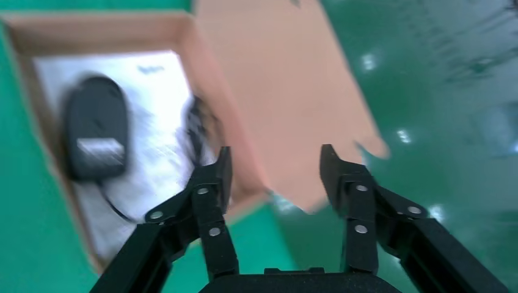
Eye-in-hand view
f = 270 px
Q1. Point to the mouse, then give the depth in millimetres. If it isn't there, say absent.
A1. (98,135), 269 mm

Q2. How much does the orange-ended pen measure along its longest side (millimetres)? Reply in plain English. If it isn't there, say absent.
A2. absent

